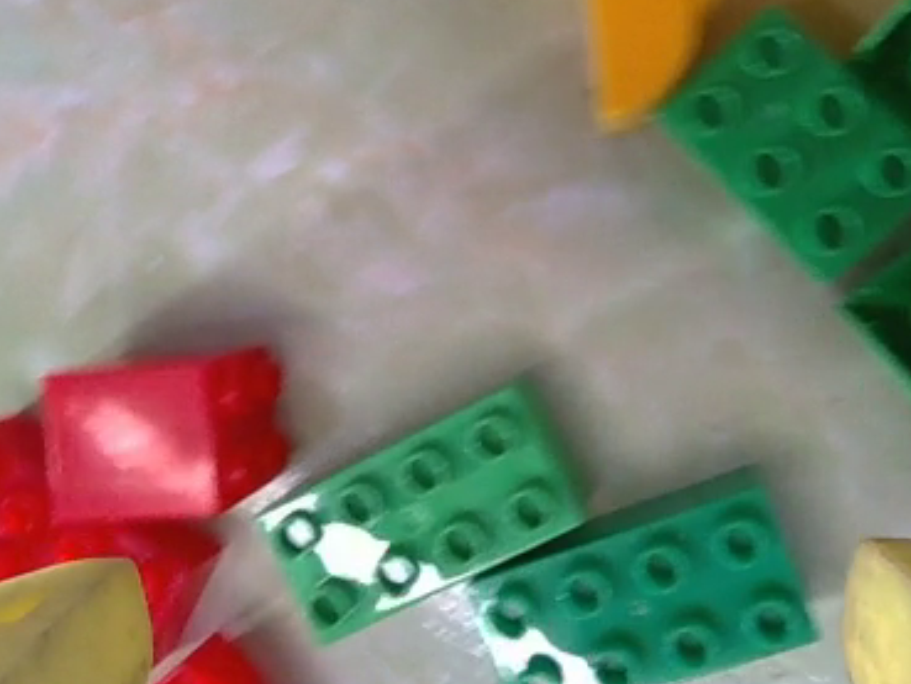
Which horizontal direction should the green brick located at (680,586) be moved so that it is in the centre of the image, not off to one side?
A: right B: left
B
Say the robot moves its gripper 0.05 metres forward in the direction it's pointing. Would the fingertips end up short of where they'd be level with the green brick located at (680,586)?
A: Yes B: No
A
